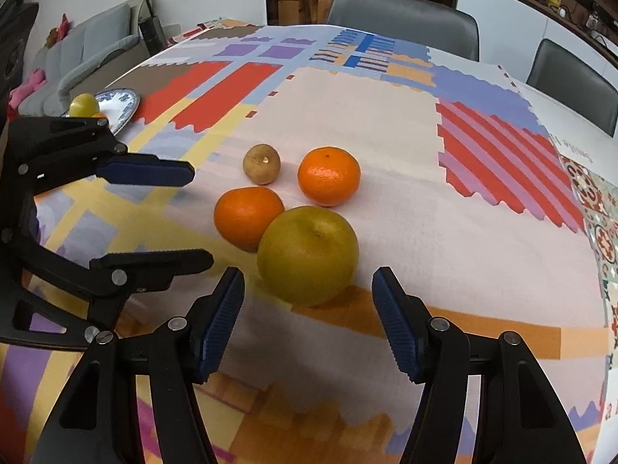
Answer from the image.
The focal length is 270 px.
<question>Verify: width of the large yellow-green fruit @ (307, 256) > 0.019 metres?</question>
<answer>Yes.</answer>
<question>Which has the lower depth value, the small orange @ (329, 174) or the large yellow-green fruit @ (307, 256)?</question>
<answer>The large yellow-green fruit.</answer>
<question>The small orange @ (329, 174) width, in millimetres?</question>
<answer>38 millimetres.</answer>
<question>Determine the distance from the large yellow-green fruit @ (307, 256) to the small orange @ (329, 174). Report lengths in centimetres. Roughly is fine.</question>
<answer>6 centimetres.</answer>
